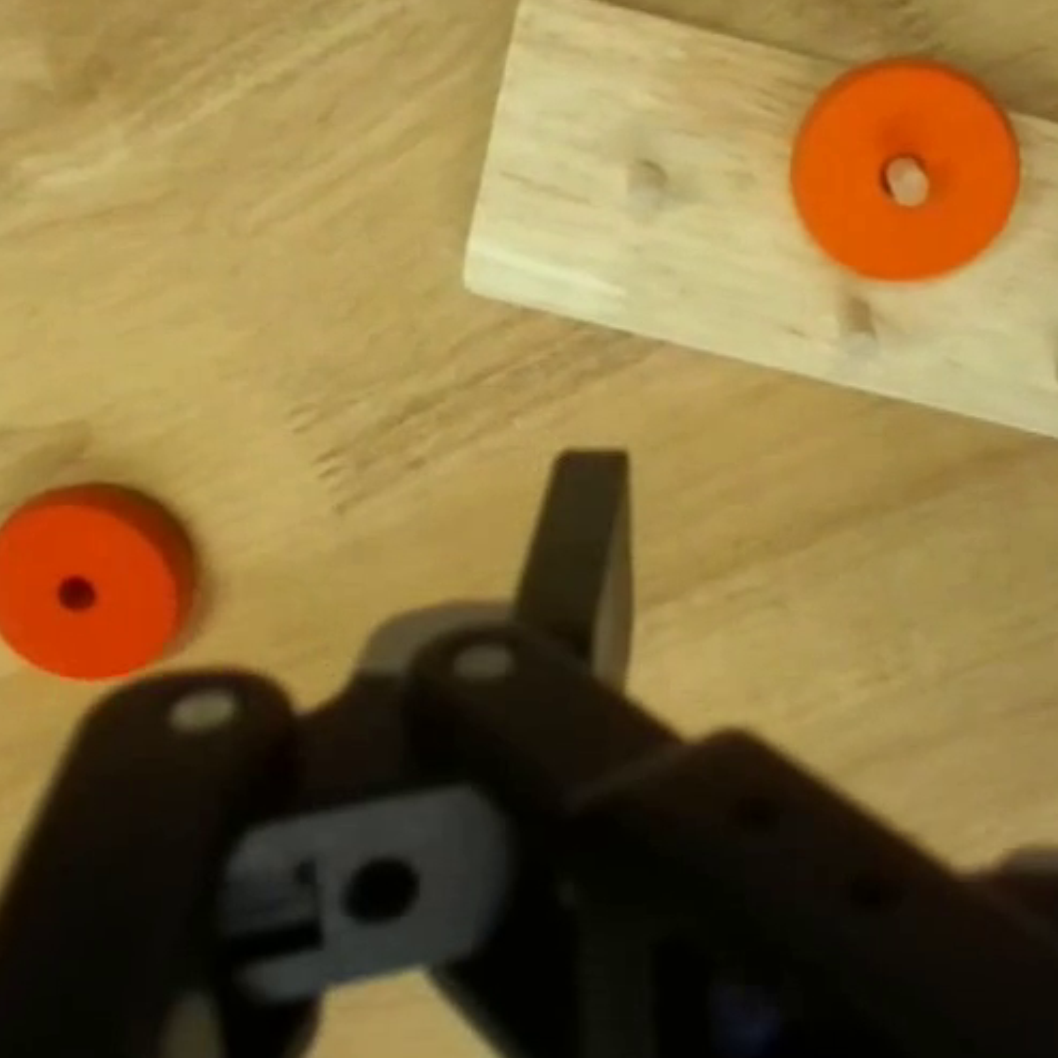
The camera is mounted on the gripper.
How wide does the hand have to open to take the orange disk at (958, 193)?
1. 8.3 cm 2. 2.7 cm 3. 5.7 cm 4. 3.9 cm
4

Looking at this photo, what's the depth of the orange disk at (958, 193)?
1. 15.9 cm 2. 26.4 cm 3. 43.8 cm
2

